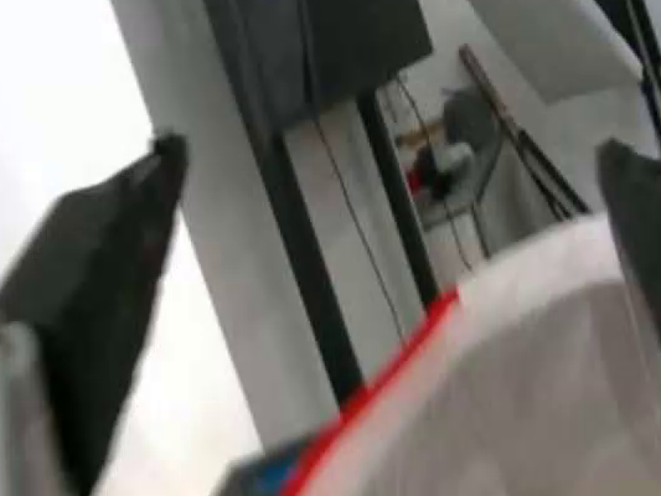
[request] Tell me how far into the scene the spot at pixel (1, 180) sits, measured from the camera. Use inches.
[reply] 40
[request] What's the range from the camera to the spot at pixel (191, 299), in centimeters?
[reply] 93
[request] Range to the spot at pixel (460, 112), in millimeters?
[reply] 2551
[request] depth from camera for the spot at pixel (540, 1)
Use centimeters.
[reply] 157
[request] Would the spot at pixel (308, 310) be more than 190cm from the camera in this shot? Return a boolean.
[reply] false
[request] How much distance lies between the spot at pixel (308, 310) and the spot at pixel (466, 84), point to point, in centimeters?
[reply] 200
